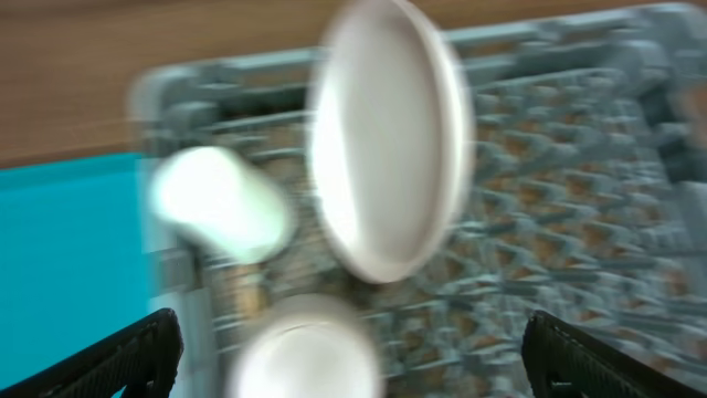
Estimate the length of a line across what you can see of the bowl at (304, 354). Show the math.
Real span ≈ 8.9 cm
Edge pixels: (243, 346), (375, 346)
Span in the image = 375 - 243 = 132 px
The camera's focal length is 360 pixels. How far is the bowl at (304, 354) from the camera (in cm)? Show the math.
Depth = focal length * real span / span in the image = 360 * 8.9 / 132 = 24.3 cm
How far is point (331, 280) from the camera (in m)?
0.33
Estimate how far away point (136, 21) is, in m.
0.39
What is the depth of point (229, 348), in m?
0.30
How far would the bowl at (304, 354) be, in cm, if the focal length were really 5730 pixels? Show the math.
Depth = focal length * real span / span in the image = 5730 * 8.9 / 132 = 386.3 cm
